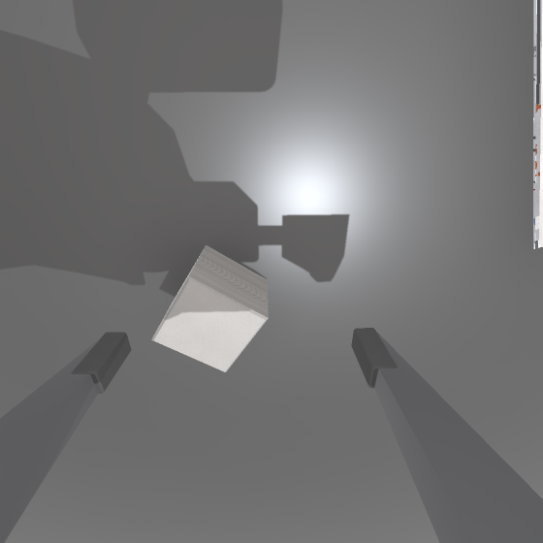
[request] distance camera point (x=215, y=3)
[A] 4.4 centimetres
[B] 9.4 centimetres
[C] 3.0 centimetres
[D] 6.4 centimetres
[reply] [B]
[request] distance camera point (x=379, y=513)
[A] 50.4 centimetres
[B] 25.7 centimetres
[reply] [B]
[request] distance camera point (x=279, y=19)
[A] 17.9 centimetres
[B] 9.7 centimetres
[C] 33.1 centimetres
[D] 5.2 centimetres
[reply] [B]
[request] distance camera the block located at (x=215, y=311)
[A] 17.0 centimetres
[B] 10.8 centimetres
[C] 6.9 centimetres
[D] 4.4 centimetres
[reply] [B]
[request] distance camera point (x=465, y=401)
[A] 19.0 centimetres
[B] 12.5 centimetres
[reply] [A]
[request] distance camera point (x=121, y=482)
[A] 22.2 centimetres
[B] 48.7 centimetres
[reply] [A]
